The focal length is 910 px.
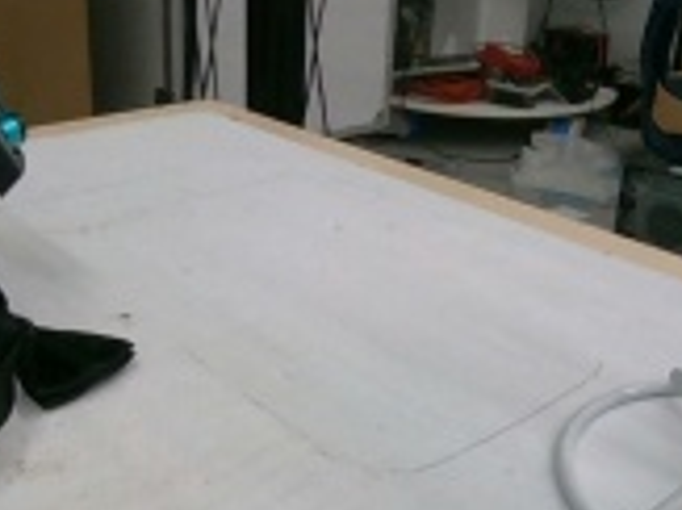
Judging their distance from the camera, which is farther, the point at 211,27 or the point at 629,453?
the point at 211,27

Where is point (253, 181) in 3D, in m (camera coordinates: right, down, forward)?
(-0.058, -0.048, 0.596)

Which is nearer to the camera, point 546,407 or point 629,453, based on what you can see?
point 629,453

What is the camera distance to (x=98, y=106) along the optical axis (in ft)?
8.634

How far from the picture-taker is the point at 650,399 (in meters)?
0.364

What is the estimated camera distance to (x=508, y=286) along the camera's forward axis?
1.509ft

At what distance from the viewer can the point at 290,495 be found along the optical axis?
0.300m

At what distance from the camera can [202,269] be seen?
46.6 cm

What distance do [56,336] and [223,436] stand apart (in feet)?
0.290

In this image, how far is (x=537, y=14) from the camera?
362.3 centimetres

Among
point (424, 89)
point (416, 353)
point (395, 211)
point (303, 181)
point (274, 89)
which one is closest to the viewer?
point (416, 353)

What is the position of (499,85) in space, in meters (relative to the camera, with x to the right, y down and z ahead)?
(0.529, -0.567, 3.074)

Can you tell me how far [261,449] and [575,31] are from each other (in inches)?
130.64

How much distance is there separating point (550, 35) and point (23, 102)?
208.2cm

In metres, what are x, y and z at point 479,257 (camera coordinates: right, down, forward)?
(0.073, 0.001, 0.493)

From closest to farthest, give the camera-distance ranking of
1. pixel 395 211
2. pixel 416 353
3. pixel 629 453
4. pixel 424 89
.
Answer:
1. pixel 629 453
2. pixel 416 353
3. pixel 395 211
4. pixel 424 89

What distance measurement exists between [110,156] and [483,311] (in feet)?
1.058

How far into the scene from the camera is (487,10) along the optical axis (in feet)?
10.554

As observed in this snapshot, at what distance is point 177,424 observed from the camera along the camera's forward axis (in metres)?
0.335

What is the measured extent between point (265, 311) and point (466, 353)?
95mm

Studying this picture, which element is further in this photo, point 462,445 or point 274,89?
point 274,89

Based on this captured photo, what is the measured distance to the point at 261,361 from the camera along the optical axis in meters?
0.381

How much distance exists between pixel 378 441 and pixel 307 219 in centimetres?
22.9
